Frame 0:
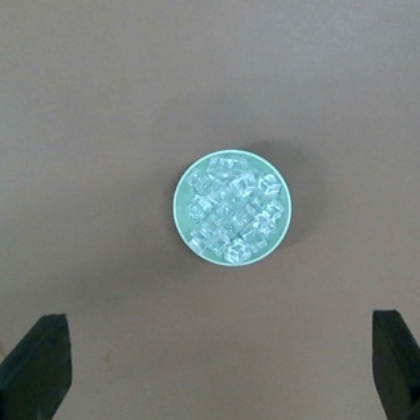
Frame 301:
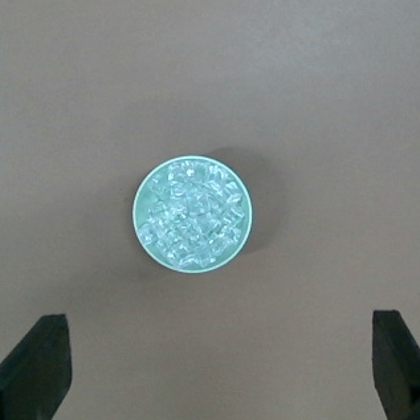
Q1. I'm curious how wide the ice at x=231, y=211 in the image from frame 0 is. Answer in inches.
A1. 4.5 in

